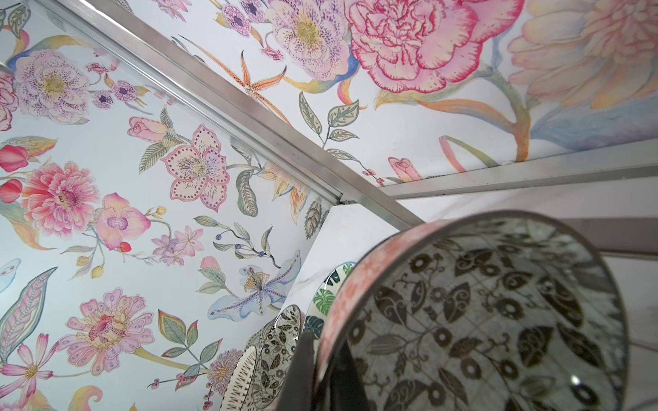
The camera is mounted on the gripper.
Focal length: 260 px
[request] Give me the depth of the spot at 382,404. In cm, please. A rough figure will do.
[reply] About 11 cm
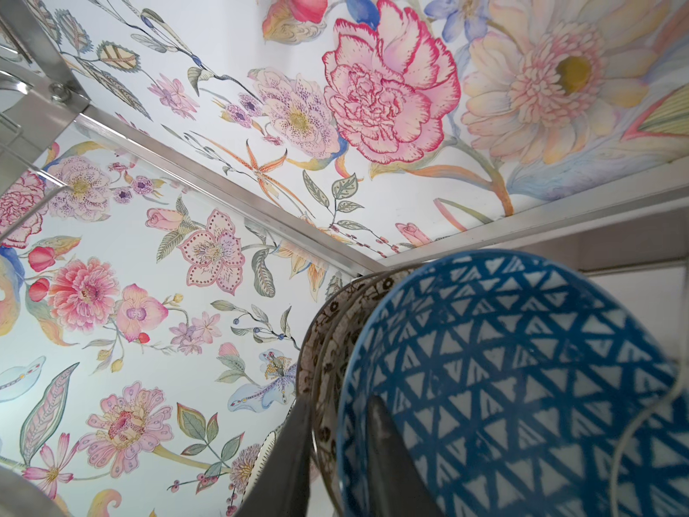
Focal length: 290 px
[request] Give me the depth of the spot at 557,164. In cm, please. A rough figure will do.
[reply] About 24 cm
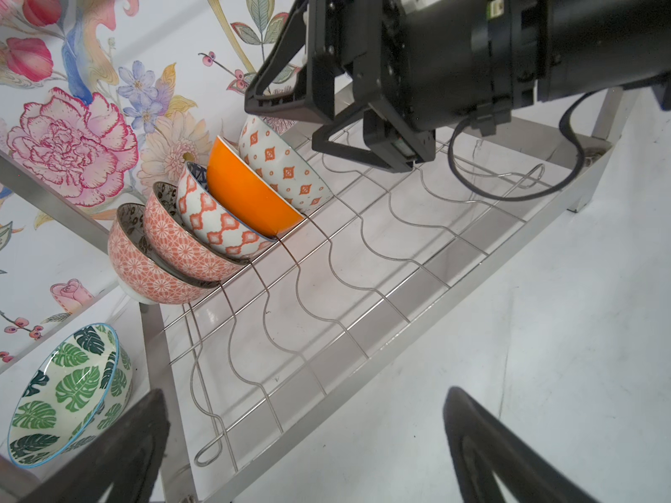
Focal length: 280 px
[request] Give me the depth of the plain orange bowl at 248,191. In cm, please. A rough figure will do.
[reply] About 23 cm
